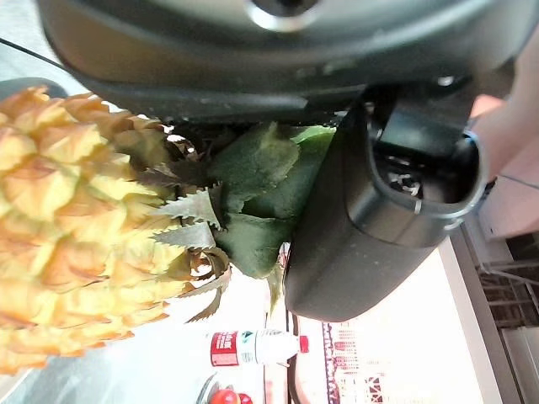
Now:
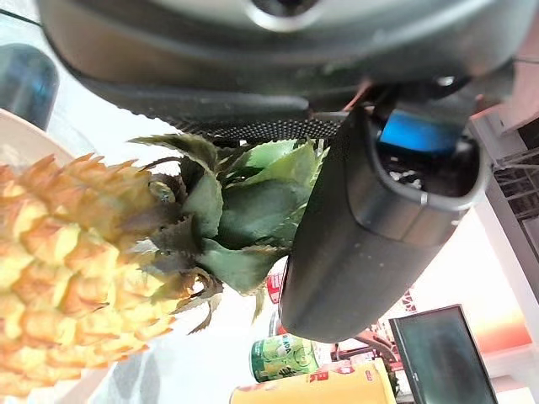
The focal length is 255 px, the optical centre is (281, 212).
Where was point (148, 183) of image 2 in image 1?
moved
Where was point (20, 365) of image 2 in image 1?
out of view
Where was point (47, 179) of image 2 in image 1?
moved
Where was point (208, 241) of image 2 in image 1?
moved
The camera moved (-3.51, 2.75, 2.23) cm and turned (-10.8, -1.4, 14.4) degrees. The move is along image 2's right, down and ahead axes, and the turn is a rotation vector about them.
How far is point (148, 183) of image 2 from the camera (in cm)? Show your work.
Same point in image 1: it moved, so can't triangulate
Depth ≈ 8.7 cm
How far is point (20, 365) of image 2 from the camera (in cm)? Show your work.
Same point in image 1: out of view, so can't triangulate
Depth ≈ 8.3 cm
